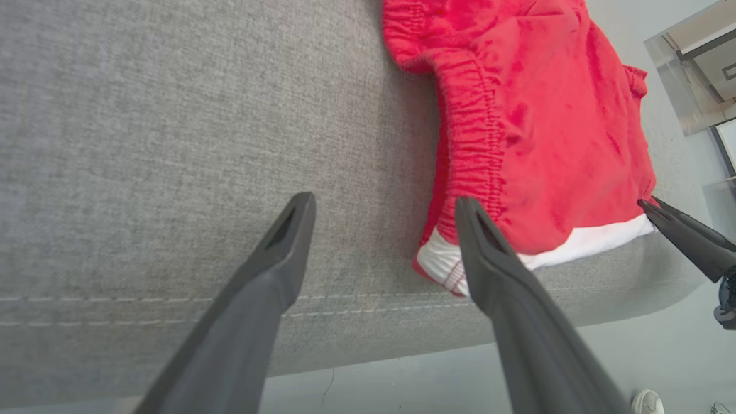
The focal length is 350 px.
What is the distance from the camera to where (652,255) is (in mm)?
315

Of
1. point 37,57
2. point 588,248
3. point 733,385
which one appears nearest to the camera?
point 37,57

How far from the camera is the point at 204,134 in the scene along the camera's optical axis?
10.0cm

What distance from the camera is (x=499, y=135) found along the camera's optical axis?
11.3cm

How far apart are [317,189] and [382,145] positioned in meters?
0.03

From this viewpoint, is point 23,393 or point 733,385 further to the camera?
point 733,385

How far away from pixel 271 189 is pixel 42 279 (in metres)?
0.06

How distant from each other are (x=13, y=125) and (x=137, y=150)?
26 mm

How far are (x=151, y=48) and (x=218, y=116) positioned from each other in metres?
0.03

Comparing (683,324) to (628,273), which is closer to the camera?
(628,273)

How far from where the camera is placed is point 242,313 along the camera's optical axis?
6.8 centimetres

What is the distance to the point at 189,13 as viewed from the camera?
9.9 centimetres

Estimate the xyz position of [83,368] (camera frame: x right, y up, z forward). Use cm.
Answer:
(-7.8, -4.5, 9.4)

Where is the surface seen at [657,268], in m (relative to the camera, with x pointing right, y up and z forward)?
(0.278, -0.060, 0.325)

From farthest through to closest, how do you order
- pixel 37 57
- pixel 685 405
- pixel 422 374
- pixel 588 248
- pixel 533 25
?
pixel 685 405 > pixel 422 374 > pixel 588 248 > pixel 533 25 > pixel 37 57

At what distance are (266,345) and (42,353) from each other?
65mm

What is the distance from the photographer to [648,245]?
0.31 m

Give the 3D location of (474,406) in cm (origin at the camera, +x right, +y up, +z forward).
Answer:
(16.1, -30.2, 53.0)

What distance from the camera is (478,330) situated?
0.20 metres

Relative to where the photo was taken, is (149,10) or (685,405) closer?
(149,10)

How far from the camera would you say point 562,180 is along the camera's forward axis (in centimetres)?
19.4

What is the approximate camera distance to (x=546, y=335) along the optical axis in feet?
0.22

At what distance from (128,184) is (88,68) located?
0.102 feet
